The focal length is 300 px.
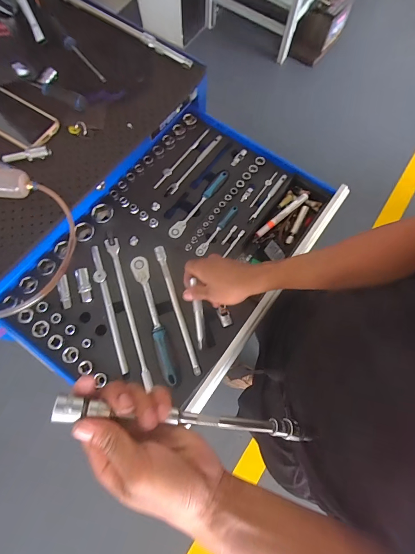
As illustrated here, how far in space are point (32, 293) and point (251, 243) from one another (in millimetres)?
427

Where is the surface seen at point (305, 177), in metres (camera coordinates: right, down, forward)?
(0.206, -0.209, 0.625)

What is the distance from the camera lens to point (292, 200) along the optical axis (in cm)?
63.7

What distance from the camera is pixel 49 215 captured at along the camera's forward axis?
20.15 inches

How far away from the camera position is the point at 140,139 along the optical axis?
1.896 ft

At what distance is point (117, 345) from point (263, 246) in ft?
1.119

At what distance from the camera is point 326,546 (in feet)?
0.862

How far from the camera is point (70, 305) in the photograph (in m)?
0.546

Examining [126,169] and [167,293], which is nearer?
[167,293]

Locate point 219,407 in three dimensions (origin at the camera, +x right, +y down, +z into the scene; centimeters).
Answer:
(3.3, 35.7, 81.6)

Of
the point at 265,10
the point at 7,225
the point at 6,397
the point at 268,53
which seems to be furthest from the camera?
the point at 268,53

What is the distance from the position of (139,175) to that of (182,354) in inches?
14.88

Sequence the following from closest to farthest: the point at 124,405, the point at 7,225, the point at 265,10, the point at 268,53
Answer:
1. the point at 124,405
2. the point at 7,225
3. the point at 265,10
4. the point at 268,53

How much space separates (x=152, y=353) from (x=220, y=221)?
28.6 cm

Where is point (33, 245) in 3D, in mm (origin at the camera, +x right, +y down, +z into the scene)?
(-287, -52, 491)

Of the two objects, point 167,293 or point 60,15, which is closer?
point 167,293

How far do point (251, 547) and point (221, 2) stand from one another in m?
2.430

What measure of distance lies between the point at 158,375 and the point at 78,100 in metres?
0.524

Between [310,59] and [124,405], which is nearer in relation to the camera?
[124,405]

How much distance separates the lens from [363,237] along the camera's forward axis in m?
0.389

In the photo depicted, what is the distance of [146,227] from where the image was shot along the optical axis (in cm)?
59.7

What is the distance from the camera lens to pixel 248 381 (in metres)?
1.245

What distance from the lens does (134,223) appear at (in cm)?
59.8
